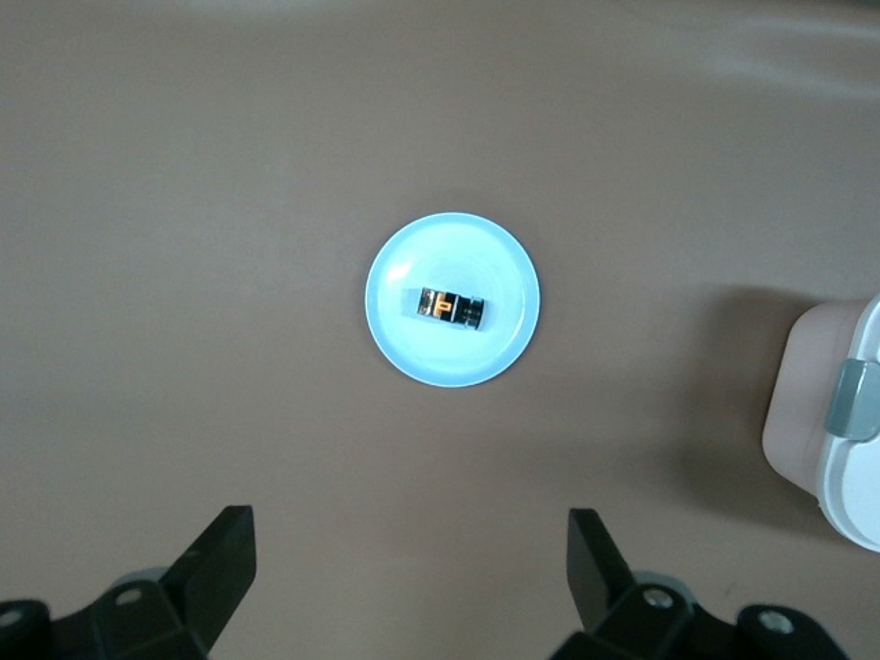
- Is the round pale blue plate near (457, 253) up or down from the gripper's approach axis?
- Up.
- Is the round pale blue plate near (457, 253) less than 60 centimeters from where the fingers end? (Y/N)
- Y.
